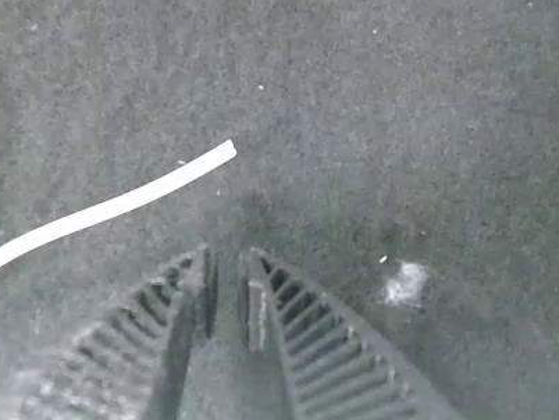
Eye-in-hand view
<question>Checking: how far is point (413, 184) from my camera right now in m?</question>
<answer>Approximately 0.140 metres</answer>
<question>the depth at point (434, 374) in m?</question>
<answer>Approximately 0.142 metres</answer>
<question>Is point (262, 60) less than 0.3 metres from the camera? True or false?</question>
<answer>True</answer>
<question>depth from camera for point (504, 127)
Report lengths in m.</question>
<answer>Approximately 0.141 metres</answer>
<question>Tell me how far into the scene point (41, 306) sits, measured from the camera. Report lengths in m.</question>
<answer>Approximately 0.140 metres</answer>
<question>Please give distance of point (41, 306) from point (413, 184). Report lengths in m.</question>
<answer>Approximately 0.087 metres</answer>
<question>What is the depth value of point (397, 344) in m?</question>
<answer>Approximately 0.142 metres</answer>
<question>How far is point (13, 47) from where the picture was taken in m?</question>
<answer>Approximately 0.140 metres</answer>
